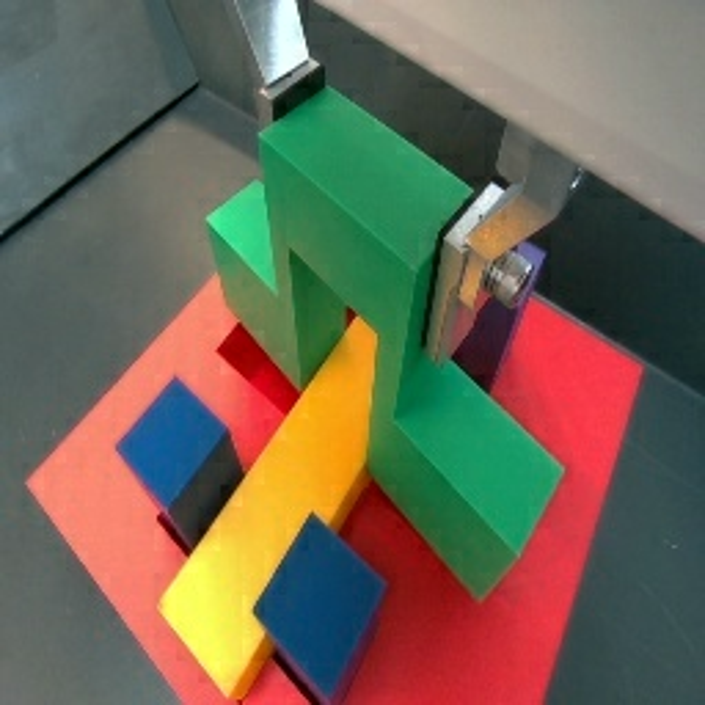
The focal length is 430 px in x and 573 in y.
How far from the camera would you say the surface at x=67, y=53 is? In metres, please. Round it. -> 0.39 m
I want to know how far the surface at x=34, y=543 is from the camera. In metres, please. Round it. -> 0.25 m
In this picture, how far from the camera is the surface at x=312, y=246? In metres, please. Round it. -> 0.14 m
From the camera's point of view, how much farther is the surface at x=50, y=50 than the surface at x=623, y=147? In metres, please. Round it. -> 0.32 m
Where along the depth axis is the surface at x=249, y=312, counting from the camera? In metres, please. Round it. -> 0.22 m
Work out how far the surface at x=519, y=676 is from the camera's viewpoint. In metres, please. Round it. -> 0.17 m
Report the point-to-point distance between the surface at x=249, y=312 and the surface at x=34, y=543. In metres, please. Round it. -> 0.17 m
